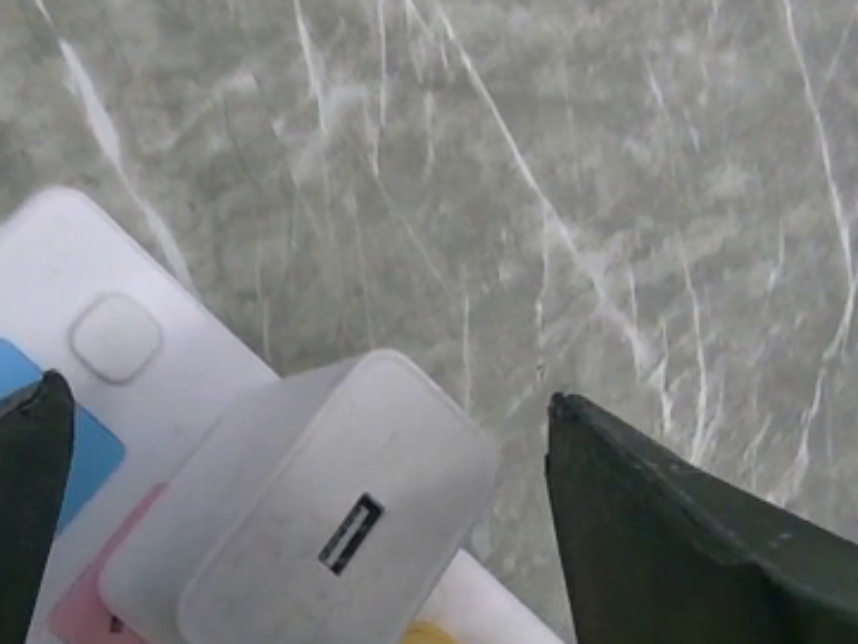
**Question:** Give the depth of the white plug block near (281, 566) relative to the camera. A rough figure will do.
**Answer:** 13 centimeters.

